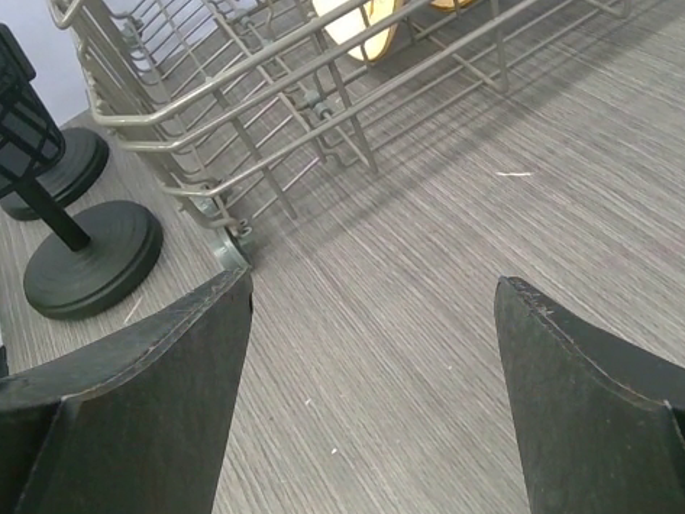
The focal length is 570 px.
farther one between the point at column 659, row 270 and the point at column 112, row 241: The point at column 112, row 241
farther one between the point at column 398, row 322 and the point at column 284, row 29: The point at column 284, row 29
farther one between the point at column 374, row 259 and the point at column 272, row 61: The point at column 272, row 61
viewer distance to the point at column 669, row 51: 40 cm
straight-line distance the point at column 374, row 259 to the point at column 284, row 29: 33 cm
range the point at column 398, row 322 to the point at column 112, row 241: 24 cm
